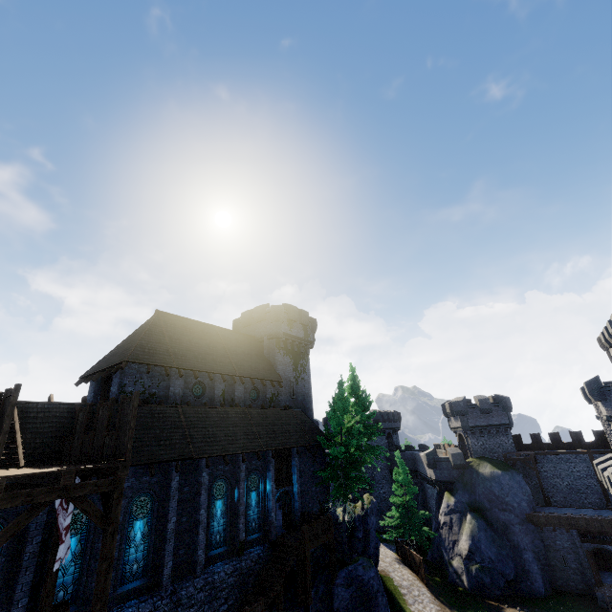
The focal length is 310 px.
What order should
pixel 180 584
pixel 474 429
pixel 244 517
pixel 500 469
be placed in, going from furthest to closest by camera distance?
pixel 474 429 > pixel 500 469 > pixel 244 517 > pixel 180 584

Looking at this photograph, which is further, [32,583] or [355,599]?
[355,599]

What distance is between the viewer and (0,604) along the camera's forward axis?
449 inches

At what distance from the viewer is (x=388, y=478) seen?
164ft

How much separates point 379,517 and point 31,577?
157 ft

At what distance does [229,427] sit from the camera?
73.0 ft

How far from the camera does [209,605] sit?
1662 centimetres

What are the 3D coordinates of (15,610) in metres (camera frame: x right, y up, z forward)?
(-10.80, -11.33, 11.38)

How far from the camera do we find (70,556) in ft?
43.8

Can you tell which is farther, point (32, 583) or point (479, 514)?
point (479, 514)

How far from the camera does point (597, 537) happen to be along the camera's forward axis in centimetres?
2964

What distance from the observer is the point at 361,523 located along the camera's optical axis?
1069 inches

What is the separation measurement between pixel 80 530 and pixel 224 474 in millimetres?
7988

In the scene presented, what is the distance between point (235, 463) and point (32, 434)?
11.7 m

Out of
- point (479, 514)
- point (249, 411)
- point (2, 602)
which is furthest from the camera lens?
point (479, 514)

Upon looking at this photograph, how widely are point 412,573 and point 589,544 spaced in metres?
16.0

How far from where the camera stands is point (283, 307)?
1375 inches

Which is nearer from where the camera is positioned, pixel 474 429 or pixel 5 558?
pixel 5 558

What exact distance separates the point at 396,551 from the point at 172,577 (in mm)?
28323

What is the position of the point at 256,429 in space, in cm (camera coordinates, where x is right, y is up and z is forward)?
(-388, -975, 2409)

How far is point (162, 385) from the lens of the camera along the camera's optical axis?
21.7 metres

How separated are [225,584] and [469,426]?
105 ft

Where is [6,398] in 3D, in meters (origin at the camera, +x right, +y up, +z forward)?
(-8.44, -2.60, 8.62)
